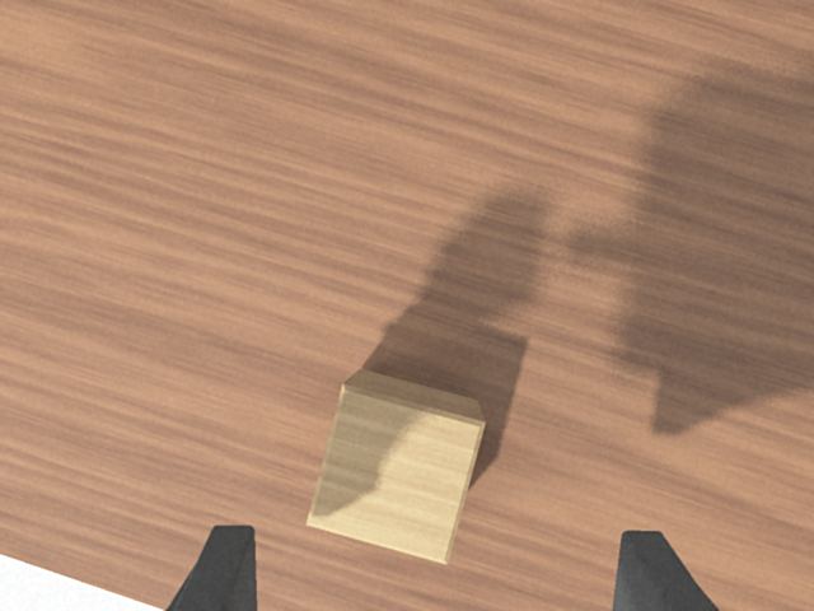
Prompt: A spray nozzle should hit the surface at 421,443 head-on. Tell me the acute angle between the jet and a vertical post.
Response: 0°.

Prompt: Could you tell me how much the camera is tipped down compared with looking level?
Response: 87°.

